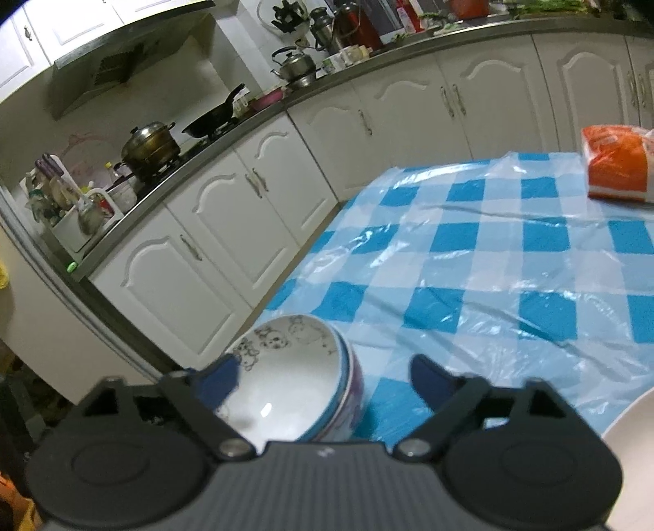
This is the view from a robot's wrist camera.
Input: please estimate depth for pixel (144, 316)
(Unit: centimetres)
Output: Roughly 88.5 centimetres.
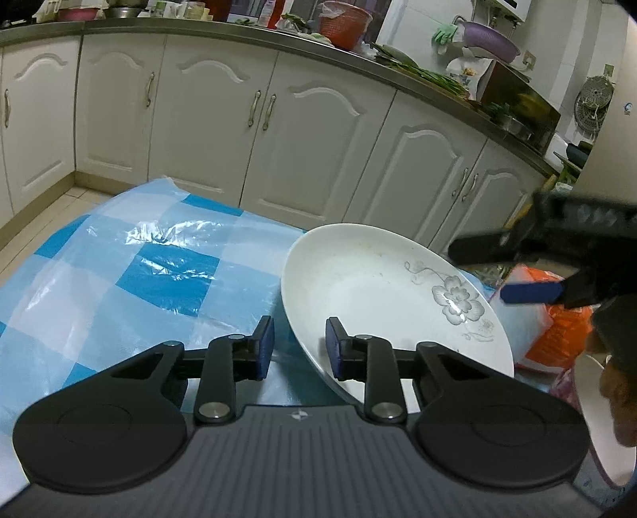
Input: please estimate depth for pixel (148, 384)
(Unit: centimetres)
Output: Roughly 6.4 centimetres.
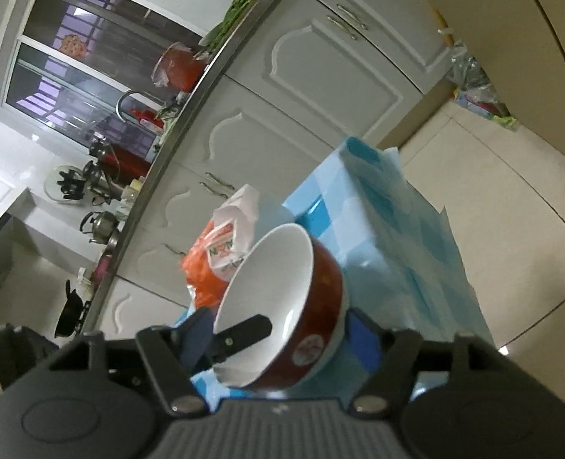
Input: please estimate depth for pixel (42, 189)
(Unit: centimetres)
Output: Roughly 151.4 centimetres.
